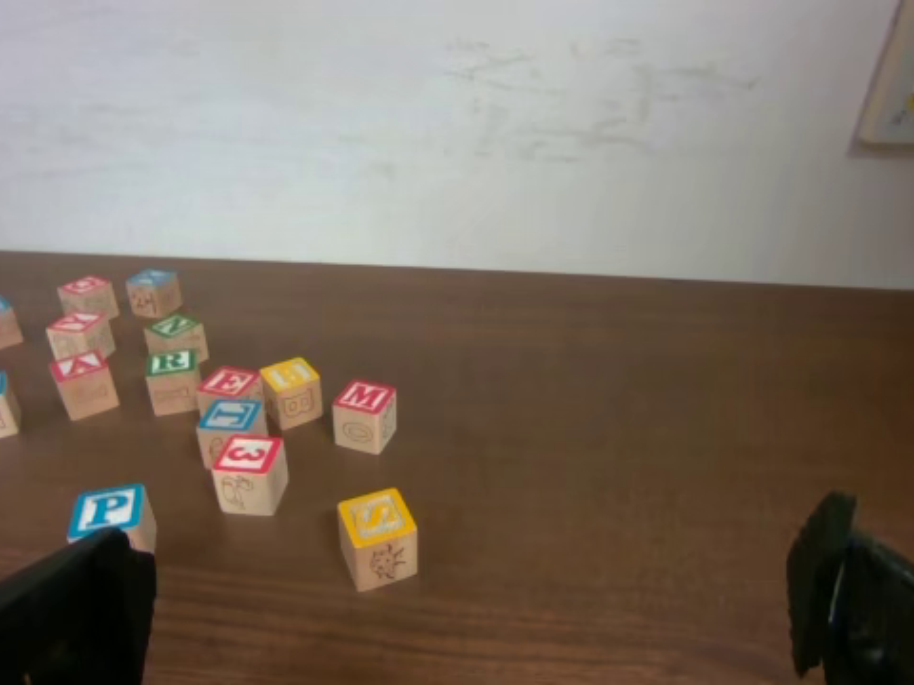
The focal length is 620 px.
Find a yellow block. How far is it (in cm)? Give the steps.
Position in the image: (377, 520)
Endpoints: (347, 526), (405, 507)
Apparent size = √((405 - 347)² + (526 - 507)²) = 61 px
Actual size ≈ 2.9 cm
Depth = focal length · actual size / apparent size = 620 · 2.9 / 61 = 29.5 cm
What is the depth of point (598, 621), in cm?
28.1
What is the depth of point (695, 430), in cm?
40.6
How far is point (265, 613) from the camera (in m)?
0.281
